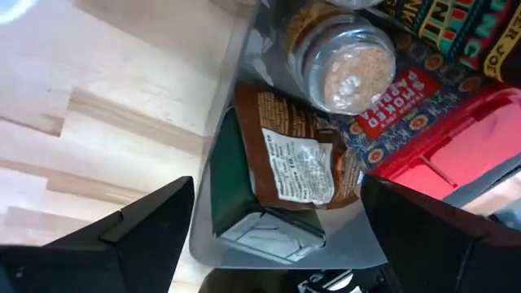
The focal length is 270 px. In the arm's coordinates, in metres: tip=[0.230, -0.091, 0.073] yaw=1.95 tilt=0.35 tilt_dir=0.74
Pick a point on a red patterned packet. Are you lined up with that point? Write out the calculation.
Red patterned packet: pixel (407, 101)
Spot straight below the gripper: (268, 127)
Offset right in the picture ≈ 0.058 m
Offset up in the picture ≈ 0.026 m
Picture right, in the arm's axes = (cos(yaw), sin(yaw)) = (cos(1.95), sin(1.95)) = (-0.370, 0.929)
Picture up, in the arm's axes = (-sin(yaw), cos(yaw)) = (-0.929, -0.370)
Move = offset right × picture right + offset up × picture up = 0.058 × (-0.370, 0.929) + 0.026 × (-0.929, -0.370) = (-0.046, 0.044) m
New position = tip + move = (0.230, -0.091) + (-0.046, 0.044) = (0.184, -0.047) m
Distance to move = √((-0.046)² + 0.044²) = 0.064 m
Lined up (within 0.02 m)? 0.064 ≥ 0.02, so no
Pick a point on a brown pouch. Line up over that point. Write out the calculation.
Brown pouch: pixel (297, 150)
Spot straight below the gripper: (268, 127)
Offset right in the picture ≈ 0.017 m
Offset up in the picture ≈ -0.015 m
Picture right, in the arm's axes = (cos(yaw), sin(yaw)) = (cos(1.95), sin(1.95)) = (-0.370, 0.929)
Picture up, in the arm's axes = (-sin(yaw), cos(yaw)) = (-0.929, -0.370)
Move = offset right × picture right + offset up × picture up = 0.017 × (-0.370, 0.929) + (-0.015) × (-0.929, -0.370) = (0.008, 0.021) m
New position = tip + move = (0.230, -0.091) + (0.008, 0.021) = (0.238, -0.070) m
Distance to move = √(0.008² + 0.021²) = 0.022 m
Lined up already (within 0.02 m)? 0.022 ≥ 0.02, so no
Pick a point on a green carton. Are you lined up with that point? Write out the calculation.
Green carton: pixel (260, 204)
Spot straight below the gripper: (268, 127)
Offset right in the picture ≈ -0.009 m
Offset up in the picture ≈ -0.012 m
Picture right, in the arm's axes = (cos(yaw), sin(yaw)) = (cos(1.95), sin(1.95)) = (-0.370, 0.929)
Picture up, in the arm's axes = (-sin(yaw), cos(yaw)) = (-0.929, -0.370)
Move = offset right × picture right + offset up × picture up = -0.009 × (-0.370, 0.929) + (-0.012) × (-0.929, -0.370) = (0.014, -0.004) m
New position = tip + move = (0.230, -0.091) + (0.014, -0.004) = (0.244, -0.095) m
Distance to move = √(0.014² + (-0.004)²) = 0.015 m
Lined up (within 0.02 m)? 0.015 < 0.02, so yes
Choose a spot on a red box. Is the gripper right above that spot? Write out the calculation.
Red box: pixel (464, 146)
Spot straight below the gripper: (268, 127)
Offset right in the picture ≈ 0.070 m
Offset up in the picture ≈ 0.018 m (measured parallel to the ground, though from here the point appears below the landing spot)
Picture right, in the arm's axes = (cos(yaw), sin(yaw)) = (cos(1.95), sin(1.95)) = (-0.370, 0.929)
Picture up, in the arm's axes = (-sin(yaw), cos(yaw)) = (-0.929, -0.370)
Move = offset right × picture right + offset up × picture up = 0.070 × (-0.370, 0.929) + 0.018 × (-0.929, -0.370) = (-0.043, 0.058) m
New position = tip + move = (0.230, -0.091) + (-0.043, 0.058) = (0.187, -0.033) m
Distance to move = √((-0.043)² + 0.058²) = 0.072 m
Lined up (within 0.02 m)? 0.072 ≥ 0.02, so no
